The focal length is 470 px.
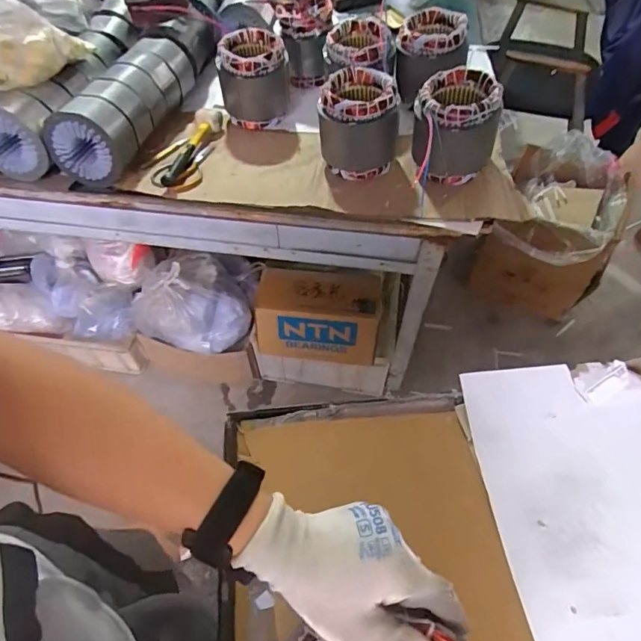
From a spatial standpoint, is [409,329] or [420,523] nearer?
[420,523]

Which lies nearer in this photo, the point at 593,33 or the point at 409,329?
the point at 409,329

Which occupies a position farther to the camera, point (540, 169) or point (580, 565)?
point (540, 169)

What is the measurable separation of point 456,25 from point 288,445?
0.983m

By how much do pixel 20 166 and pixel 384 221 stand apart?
0.771 meters

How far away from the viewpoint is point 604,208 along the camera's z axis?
152.0cm

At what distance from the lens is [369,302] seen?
1176mm

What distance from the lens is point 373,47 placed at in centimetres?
100.7

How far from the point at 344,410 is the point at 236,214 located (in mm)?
535

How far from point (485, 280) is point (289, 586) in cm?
151.4

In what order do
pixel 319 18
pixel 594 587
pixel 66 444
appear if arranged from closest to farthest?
pixel 66 444 → pixel 594 587 → pixel 319 18

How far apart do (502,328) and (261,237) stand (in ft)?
3.604

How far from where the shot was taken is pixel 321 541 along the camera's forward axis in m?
0.309

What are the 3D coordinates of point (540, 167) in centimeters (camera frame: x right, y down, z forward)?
(75.7, -52.6, 162.9)

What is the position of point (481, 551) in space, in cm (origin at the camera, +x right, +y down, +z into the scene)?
(16.6, 23.9, 48.5)

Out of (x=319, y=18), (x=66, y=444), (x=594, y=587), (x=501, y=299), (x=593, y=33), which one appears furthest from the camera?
(x=593, y=33)

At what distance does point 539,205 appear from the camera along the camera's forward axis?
1655mm

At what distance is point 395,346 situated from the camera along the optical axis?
129.9 cm

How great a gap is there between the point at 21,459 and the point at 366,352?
3.349ft

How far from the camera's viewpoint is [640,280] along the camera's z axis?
189.1 cm

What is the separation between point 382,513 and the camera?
0.337m

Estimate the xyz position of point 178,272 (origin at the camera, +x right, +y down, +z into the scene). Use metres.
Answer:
(-0.386, -0.131, 1.277)

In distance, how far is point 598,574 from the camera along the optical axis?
45.5 centimetres
